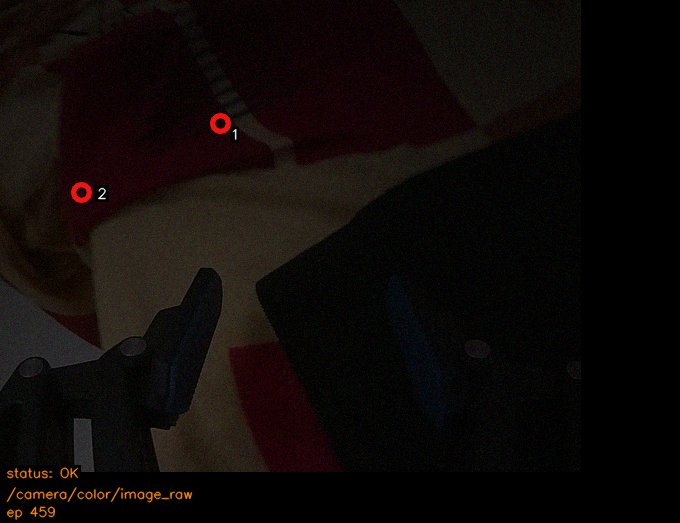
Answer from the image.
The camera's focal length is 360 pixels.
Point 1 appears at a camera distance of 187 millimetres.
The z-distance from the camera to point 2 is 170 millimetres.
